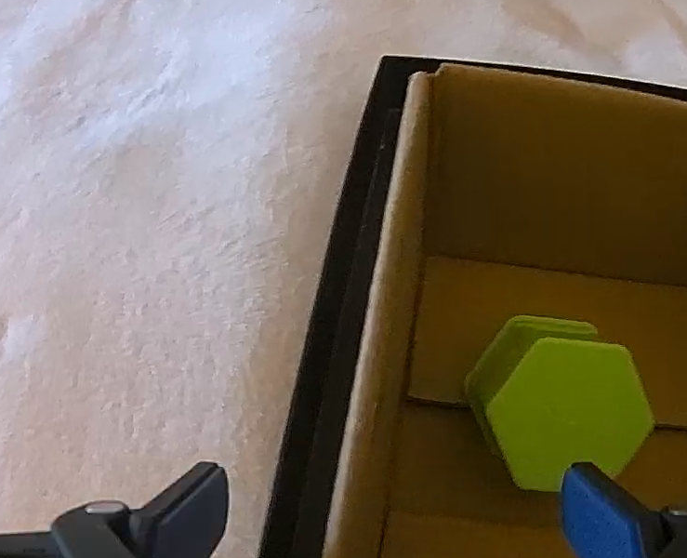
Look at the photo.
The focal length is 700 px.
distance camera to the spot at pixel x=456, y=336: 265 millimetres
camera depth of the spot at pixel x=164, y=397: 267 millimetres
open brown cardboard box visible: 1
